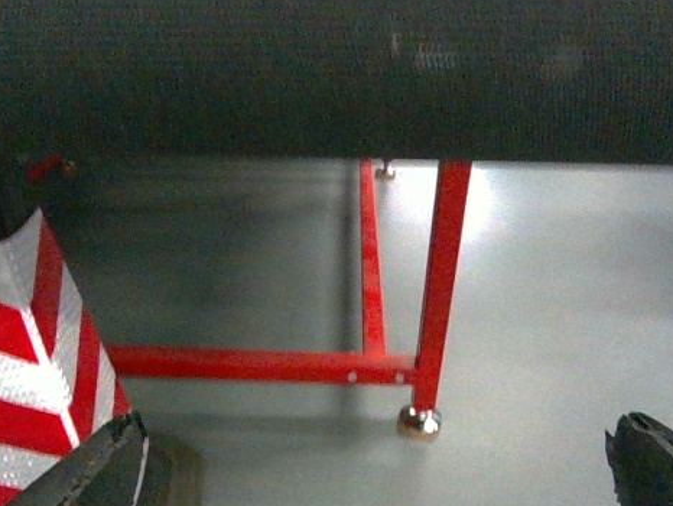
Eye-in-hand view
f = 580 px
Query: What's the depth of the spot at (135, 460) in this frame?
Result: Approx. 9.9 centimeters.
Query: Give an estimate of the distance between the spot at (576, 64) and the spot at (364, 36).
Result: Approx. 6.5 centimeters.
Query: What's the distance between the spot at (337, 33) and the spot at (478, 142)?
Result: Approx. 6.1 centimeters.
Query: How far is the spot at (442, 432) located from the spot at (135, 460)?
Result: Approx. 97.4 centimeters.
